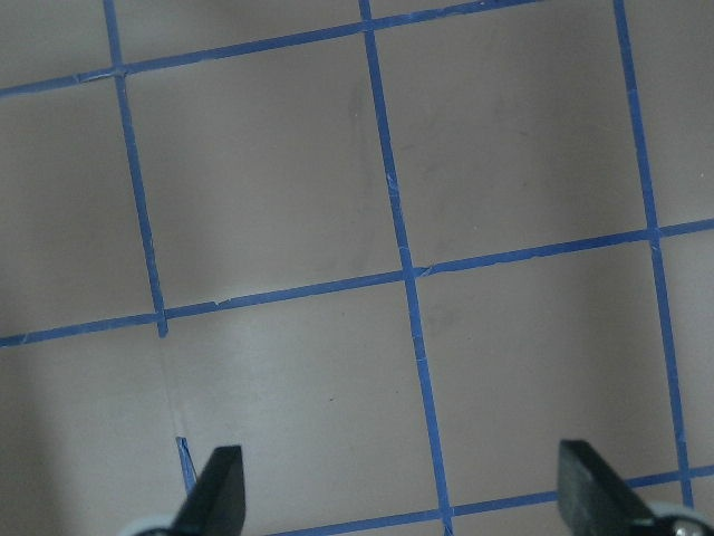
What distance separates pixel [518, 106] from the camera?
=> 19.4 inches
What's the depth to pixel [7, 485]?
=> 20.3 inches
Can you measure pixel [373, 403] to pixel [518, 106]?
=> 12.6 inches
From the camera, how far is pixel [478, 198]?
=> 19.6 inches
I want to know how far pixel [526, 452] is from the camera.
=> 20.1 inches
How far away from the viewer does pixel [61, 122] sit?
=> 19.6 inches
